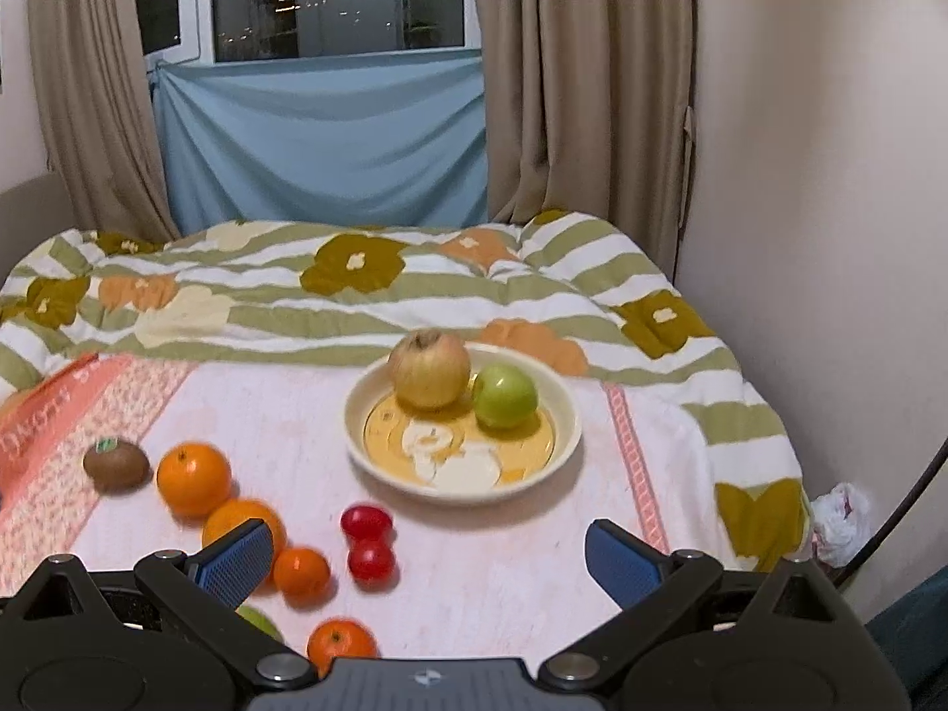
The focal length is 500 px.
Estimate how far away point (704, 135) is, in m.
1.086
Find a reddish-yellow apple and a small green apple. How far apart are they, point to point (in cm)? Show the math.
Reddish-yellow apple: at (429, 369), depth ≈ 40.4 cm
Small green apple: at (505, 395), depth ≈ 39.5 cm
Gap in the image plane ≈ 6.5 cm
Depth gap = 40.4 - 39.5 = 0.9 cm
Straight-line distance = √(gap in the image plane² + depth gap²) = √(6.5² + 0.9²) = 6.6 cm
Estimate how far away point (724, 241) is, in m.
1.099
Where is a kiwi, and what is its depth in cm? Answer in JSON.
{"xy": [116, 465], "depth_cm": 35.5}
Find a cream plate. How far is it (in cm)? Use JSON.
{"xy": [558, 457], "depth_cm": 36.5}
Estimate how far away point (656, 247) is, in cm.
138.5
